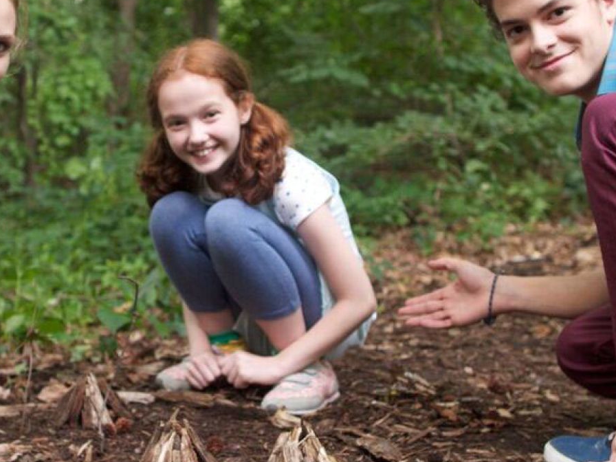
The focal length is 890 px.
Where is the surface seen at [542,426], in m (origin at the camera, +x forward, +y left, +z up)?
(2.65, -0.68, -0.57)

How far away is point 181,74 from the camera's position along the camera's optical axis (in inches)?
103

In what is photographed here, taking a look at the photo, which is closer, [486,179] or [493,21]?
[493,21]

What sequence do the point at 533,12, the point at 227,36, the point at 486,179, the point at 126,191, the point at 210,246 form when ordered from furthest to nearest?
the point at 227,36 → the point at 486,179 → the point at 126,191 → the point at 210,246 → the point at 533,12

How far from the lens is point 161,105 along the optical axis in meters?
2.66

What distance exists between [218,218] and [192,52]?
1.67 feet

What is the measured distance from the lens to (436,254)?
5.27 m

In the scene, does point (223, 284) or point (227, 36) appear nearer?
point (223, 284)

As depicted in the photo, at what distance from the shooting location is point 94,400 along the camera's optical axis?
253cm

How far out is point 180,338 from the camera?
3690mm

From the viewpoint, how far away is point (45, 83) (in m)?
5.64

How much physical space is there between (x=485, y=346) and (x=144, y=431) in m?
1.59

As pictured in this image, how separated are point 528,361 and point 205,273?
132cm

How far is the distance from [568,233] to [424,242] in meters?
1.04

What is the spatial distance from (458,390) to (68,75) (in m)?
3.63

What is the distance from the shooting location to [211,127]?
2642 mm

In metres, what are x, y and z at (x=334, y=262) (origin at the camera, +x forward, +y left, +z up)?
(2.66, -0.08, -0.09)

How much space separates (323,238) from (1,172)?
155 inches

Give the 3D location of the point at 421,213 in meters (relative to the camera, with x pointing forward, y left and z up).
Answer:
(5.90, -0.73, 0.11)

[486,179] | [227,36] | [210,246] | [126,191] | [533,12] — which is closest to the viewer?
[533,12]

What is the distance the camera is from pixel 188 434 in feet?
7.14

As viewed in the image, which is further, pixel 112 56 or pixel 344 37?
pixel 344 37

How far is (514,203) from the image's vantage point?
20.0 feet
